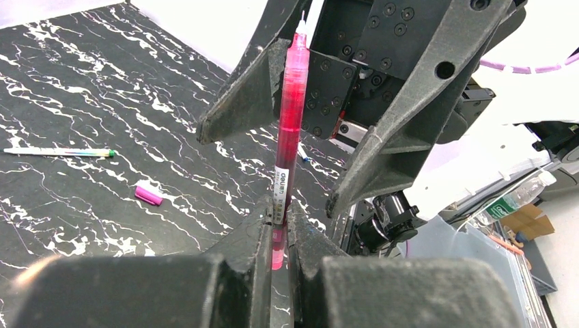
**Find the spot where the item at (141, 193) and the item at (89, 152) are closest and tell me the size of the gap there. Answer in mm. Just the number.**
70

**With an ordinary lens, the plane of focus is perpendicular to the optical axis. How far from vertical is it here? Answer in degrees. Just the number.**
41

